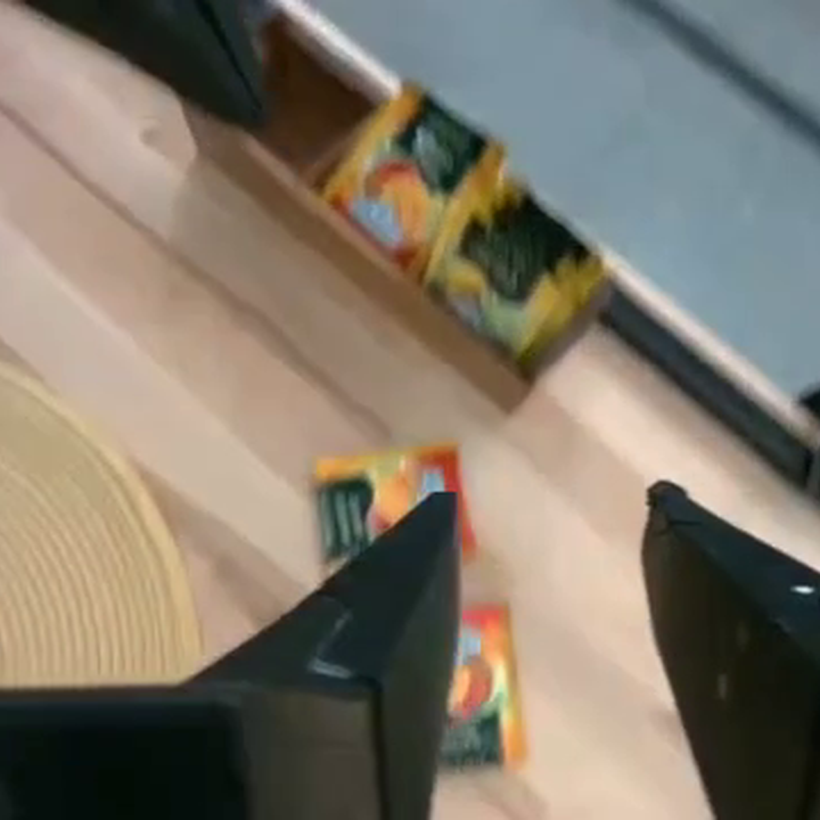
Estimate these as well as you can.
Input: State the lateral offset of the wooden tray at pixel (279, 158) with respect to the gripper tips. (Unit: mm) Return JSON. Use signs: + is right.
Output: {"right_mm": -135}
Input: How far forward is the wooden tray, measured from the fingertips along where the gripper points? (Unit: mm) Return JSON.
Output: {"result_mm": 349}
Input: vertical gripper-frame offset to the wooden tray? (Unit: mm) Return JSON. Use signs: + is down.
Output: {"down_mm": -38}
